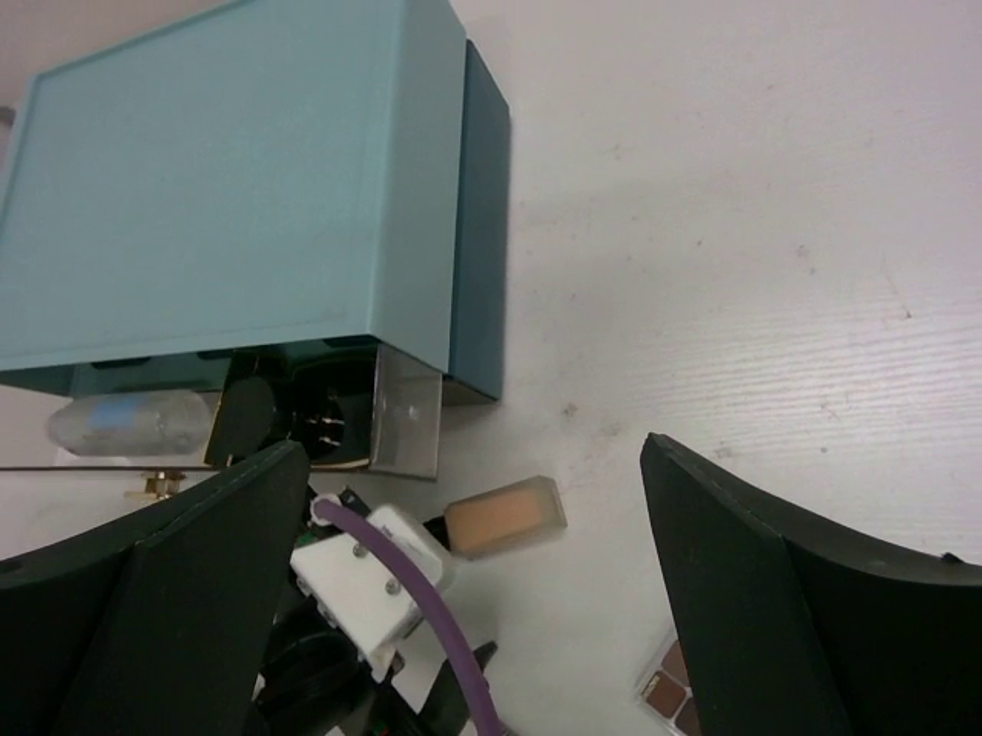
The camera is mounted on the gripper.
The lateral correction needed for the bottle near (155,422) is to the left.
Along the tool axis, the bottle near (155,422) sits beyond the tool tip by 5.1 inches.
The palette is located 10.2 inches from the end effector's fingertips.
